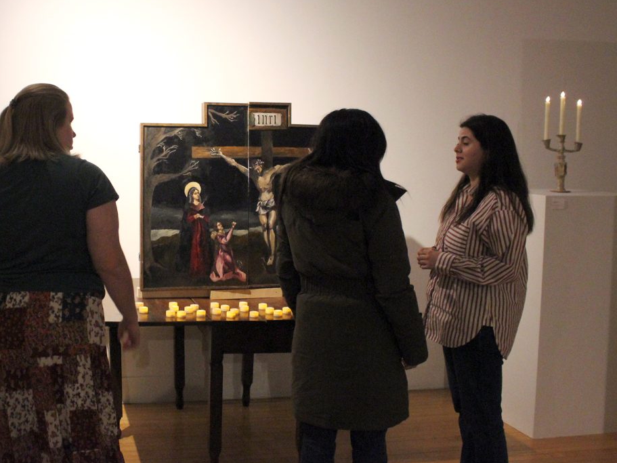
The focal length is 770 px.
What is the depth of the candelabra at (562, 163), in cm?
401.2
